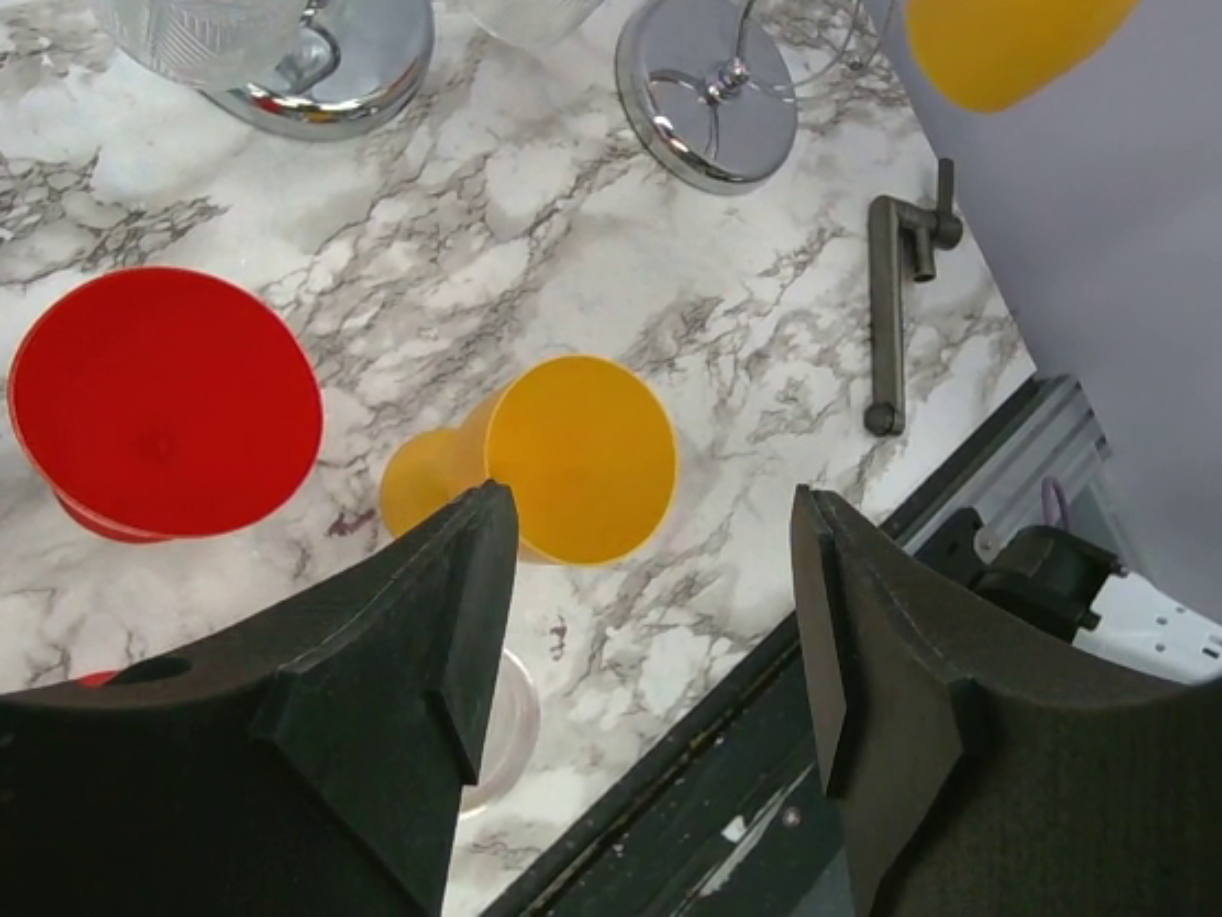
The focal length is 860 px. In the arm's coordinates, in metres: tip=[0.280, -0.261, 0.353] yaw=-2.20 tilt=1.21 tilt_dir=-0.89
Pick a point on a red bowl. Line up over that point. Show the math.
Red bowl: at (163, 390)
Going straight down, the gripper lands at: (291, 583)
Offset right in the picture ~ -0.069 m
Offset up in the picture ~ 0.060 m
Picture right, in the arm's axes = (cos(yaw), sin(yaw)) = (cos(-2.20), sin(-2.20)) = (-0.589, -0.808)
Picture up, in the arm's axes = (-sin(yaw), cos(yaw)) = (0.808, -0.589)
Move = offset right * picture right + offset up * picture up = -0.069 * (-0.589, -0.808) + 0.060 * (0.808, -0.589) = (0.089, 0.020) m
Target = tip + move = (0.280, -0.261) + (0.089, 0.020) = (0.369, -0.241) m
Distance to move = sqrt(0.089**2 + 0.020**2) = 0.091 m
Lined up to begin with (within 0.02 m)? 0.091 >= 0.02, so no
